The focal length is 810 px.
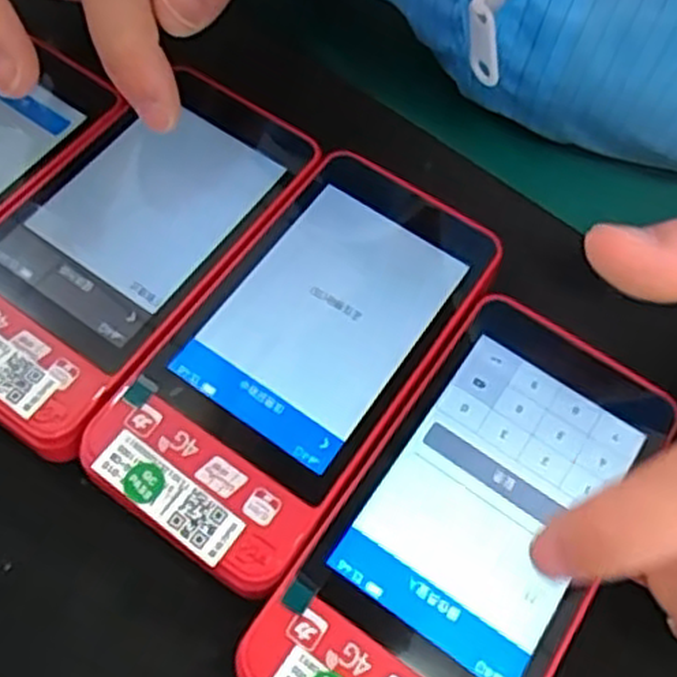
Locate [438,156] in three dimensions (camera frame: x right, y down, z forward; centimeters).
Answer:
(3.3, -6.1, 26.4)

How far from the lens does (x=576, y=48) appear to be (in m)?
0.212

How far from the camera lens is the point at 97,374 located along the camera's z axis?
0.208 m

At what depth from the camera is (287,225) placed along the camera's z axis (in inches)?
9.06

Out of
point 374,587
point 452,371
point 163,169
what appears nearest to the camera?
point 374,587

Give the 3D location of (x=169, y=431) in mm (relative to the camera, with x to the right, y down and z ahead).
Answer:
(-42, 23, 202)

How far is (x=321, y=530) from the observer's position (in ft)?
0.639

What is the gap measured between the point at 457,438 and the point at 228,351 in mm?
64

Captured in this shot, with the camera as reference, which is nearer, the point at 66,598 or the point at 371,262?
the point at 66,598

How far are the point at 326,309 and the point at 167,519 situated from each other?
6.9 centimetres

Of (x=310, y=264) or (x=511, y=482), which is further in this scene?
(x=310, y=264)

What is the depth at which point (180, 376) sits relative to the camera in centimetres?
21.0

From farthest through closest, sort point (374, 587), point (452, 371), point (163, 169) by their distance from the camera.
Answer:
point (163, 169)
point (452, 371)
point (374, 587)

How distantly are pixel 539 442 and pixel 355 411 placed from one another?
4.7cm

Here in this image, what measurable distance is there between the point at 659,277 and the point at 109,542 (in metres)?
0.150

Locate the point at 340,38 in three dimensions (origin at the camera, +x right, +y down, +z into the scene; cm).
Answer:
(0.1, -10.4, 27.3)

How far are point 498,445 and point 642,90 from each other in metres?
0.103

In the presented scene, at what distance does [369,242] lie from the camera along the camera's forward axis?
0.230 metres

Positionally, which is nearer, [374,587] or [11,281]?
[374,587]

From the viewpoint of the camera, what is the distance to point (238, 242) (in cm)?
22.7

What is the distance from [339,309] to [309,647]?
0.279ft

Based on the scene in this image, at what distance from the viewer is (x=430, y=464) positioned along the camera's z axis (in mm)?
204

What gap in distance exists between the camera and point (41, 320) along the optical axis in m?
0.215
